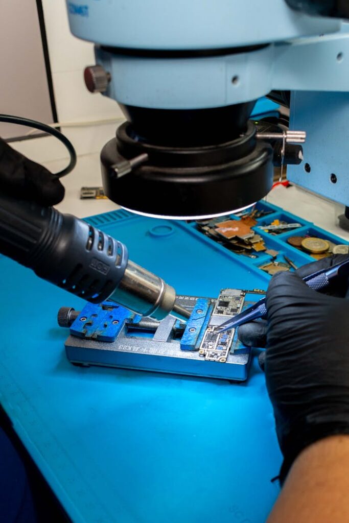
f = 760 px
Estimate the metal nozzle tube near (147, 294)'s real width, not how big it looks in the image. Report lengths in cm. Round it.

3 cm

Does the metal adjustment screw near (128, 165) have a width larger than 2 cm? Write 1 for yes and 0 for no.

0

